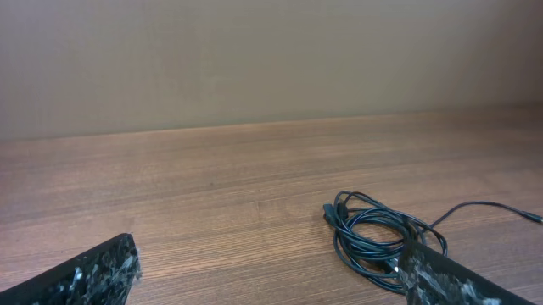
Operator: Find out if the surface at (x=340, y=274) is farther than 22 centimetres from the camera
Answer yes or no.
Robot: yes
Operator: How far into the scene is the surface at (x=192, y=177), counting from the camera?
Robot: 44.0 centimetres
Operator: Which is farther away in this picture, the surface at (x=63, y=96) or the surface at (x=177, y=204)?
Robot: the surface at (x=63, y=96)
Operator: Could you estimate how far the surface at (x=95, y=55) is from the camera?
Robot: 51.2 centimetres
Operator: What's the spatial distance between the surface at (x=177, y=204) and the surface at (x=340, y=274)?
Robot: 23.1 centimetres
